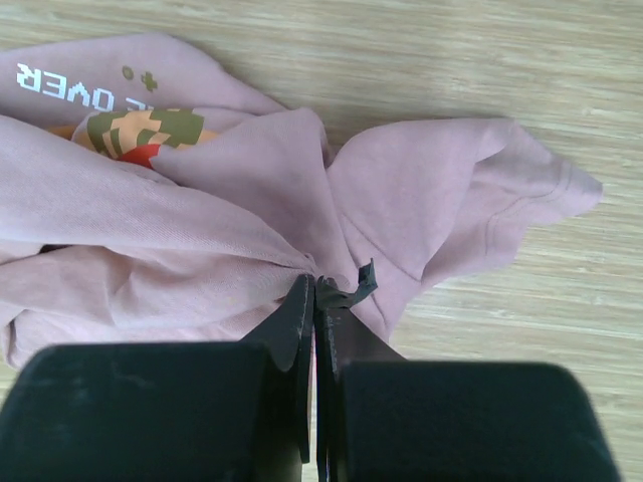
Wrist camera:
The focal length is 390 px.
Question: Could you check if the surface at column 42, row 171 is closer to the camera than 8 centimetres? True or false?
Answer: false

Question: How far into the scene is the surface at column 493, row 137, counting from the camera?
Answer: 21.1 centimetres

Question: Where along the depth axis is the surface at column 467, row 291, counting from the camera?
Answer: 26.3 centimetres

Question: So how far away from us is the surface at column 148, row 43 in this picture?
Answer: 21.3 centimetres

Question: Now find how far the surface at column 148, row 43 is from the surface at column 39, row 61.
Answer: 6.3 centimetres

